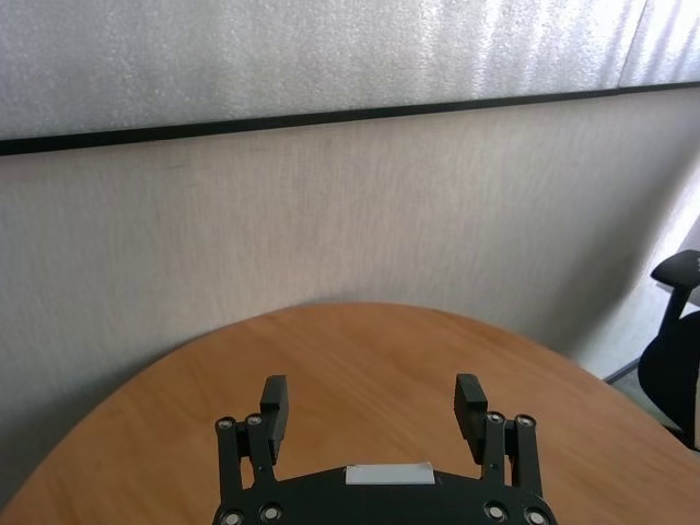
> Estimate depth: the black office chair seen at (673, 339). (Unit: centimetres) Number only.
97.4
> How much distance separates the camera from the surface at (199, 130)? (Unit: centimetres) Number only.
37.8
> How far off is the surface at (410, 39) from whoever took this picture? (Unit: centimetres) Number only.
45.0
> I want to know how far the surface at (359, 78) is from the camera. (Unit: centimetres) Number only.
44.1
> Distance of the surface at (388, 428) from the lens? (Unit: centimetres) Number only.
40.9
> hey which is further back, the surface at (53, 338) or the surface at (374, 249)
surface at (374, 249)
